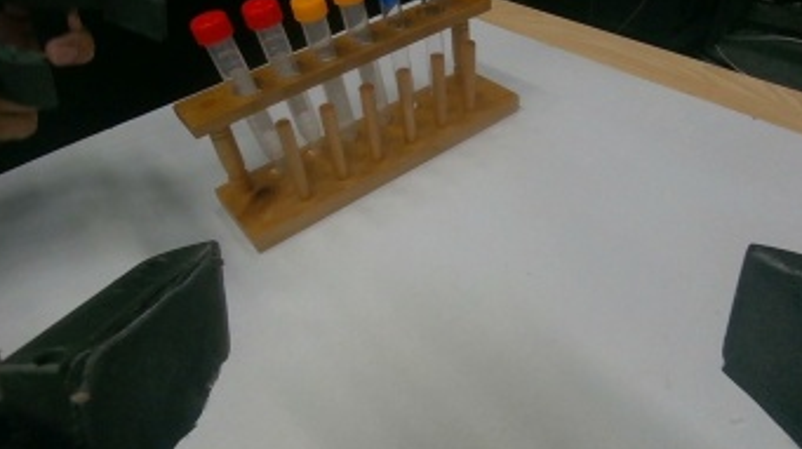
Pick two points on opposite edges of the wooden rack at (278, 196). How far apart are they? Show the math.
Physical size ≈ 20.6 cm
Edges: (227, 173), (474, 46)
Size in pixels = √((474 - 227)² + (173 - 46)²) = 278 px
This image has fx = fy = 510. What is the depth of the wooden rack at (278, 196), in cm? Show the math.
Depth = focal length × physical size / size in pixels = 510 × 20.6 / 278 = 37.8 cm
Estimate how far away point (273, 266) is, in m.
0.33
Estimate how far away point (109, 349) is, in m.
0.06
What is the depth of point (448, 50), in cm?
51.7
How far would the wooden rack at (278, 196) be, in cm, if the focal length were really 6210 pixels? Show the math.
Depth = focal length × physical size / size in pixels = 6210 × 20.6 / 278 = 460.2 cm
